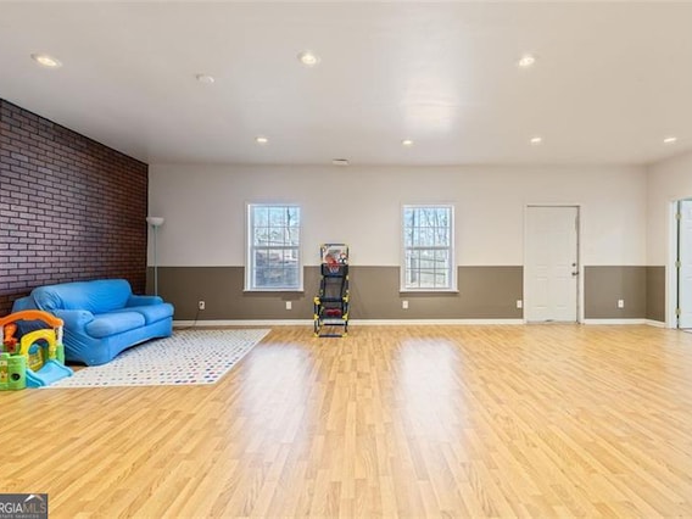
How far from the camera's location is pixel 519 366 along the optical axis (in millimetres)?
3616

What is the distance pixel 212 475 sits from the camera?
1.84 metres

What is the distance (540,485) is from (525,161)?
509 centimetres

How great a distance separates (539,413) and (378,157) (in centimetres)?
411

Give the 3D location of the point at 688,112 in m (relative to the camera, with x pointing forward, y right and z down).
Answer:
(3.61, 3.65, -1.56)

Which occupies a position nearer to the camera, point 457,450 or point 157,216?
point 457,450

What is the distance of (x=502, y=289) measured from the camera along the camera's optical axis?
5.93m

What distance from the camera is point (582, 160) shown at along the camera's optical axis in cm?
543

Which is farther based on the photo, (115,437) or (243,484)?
(115,437)

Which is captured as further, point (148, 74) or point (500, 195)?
point (500, 195)

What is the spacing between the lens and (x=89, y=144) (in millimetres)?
4839

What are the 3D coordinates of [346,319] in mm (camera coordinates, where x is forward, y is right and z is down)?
(5302, 22, 898)

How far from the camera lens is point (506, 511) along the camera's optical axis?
59.9 inches

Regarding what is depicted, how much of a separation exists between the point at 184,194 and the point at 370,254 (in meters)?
3.29

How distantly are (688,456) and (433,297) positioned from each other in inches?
162

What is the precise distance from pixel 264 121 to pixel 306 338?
2925 mm

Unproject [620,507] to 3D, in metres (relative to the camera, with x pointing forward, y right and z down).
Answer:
(1.52, 1.22, 1.10)

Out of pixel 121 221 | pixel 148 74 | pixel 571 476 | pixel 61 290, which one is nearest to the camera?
pixel 571 476

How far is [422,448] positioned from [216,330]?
4347mm

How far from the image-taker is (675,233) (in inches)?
212

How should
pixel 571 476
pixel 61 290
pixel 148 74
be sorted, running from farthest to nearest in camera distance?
pixel 61 290 > pixel 148 74 > pixel 571 476

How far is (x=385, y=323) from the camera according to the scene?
19.6 ft

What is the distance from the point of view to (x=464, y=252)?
235 inches
